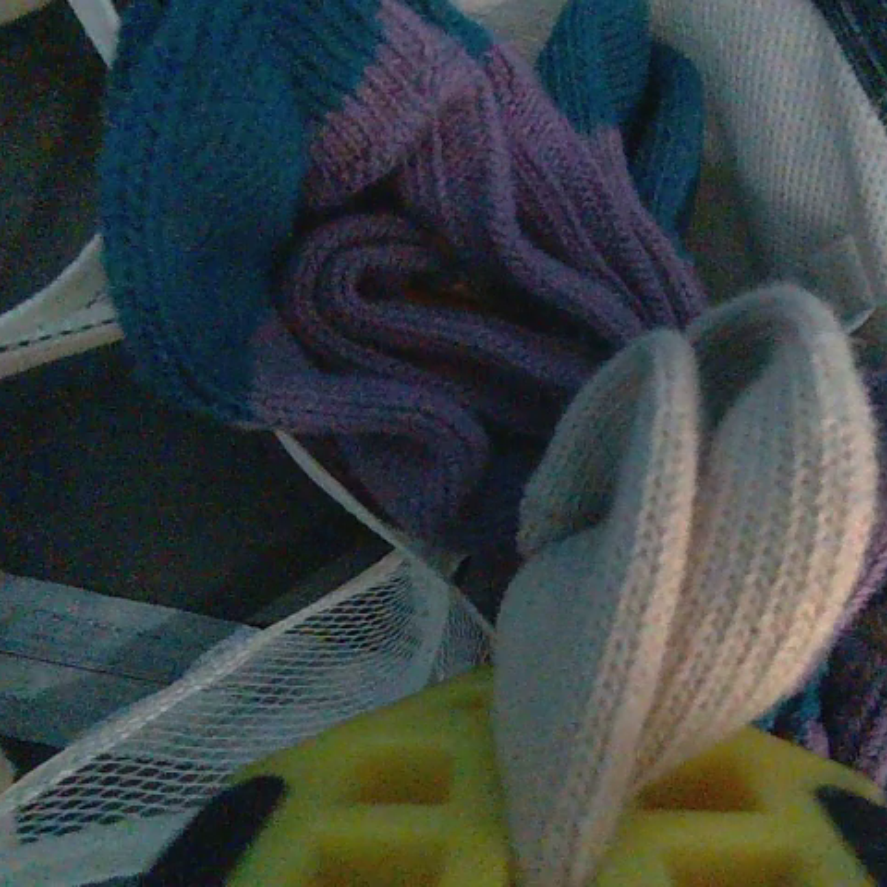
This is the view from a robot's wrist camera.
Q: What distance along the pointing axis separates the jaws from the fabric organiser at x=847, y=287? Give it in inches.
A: 1.2
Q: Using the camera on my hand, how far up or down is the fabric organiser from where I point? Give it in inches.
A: 1.8 up
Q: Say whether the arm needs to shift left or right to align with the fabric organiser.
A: right
